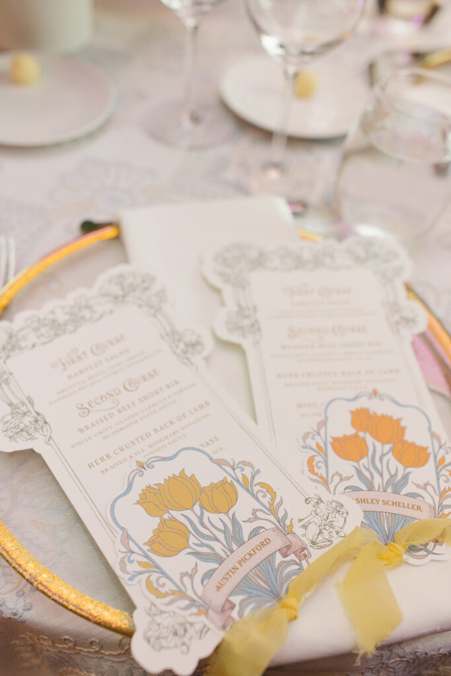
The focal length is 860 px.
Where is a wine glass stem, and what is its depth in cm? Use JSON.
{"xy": [282, 125], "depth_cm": 73.8}
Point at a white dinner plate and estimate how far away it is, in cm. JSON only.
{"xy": [306, 113], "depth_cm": 81.0}
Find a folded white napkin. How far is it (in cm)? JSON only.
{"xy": [183, 253], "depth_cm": 63.9}
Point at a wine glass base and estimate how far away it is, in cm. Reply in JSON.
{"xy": [190, 129], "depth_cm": 79.7}
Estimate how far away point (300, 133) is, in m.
0.79
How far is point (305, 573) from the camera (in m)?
0.49
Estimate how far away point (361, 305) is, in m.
0.61
